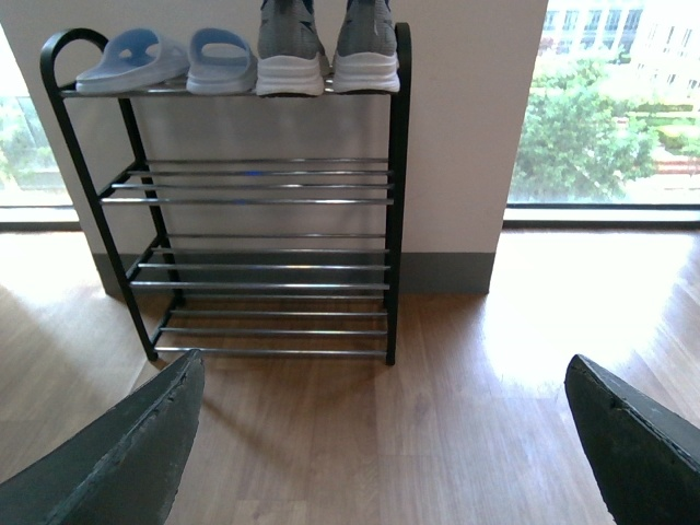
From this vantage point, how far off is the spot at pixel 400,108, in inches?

roughly 22.0in

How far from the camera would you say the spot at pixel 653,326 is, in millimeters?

roughly 892mm

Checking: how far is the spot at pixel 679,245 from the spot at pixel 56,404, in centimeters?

roughly 149.0cm

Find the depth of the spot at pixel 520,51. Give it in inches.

roughly 28.7in

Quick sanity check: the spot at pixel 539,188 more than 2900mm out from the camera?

no

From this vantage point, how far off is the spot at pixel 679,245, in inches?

roughly 46.0in

